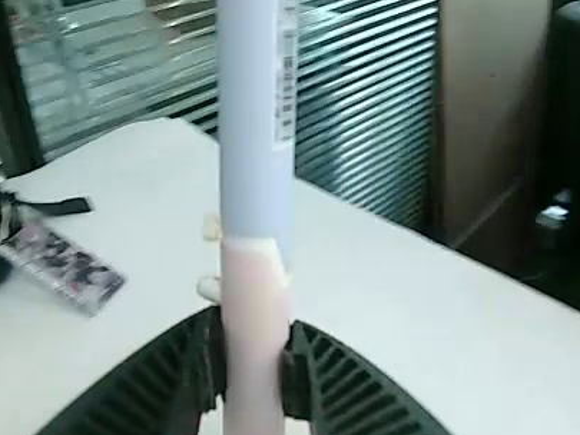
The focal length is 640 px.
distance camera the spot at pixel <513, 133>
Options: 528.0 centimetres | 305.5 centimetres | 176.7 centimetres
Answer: 176.7 centimetres
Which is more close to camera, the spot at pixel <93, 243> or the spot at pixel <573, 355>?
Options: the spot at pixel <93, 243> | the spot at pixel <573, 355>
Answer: the spot at pixel <573, 355>
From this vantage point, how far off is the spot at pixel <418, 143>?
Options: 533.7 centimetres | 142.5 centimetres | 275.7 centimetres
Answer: 142.5 centimetres
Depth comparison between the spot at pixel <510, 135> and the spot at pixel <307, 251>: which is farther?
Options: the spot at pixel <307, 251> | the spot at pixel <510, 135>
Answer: the spot at pixel <510, 135>
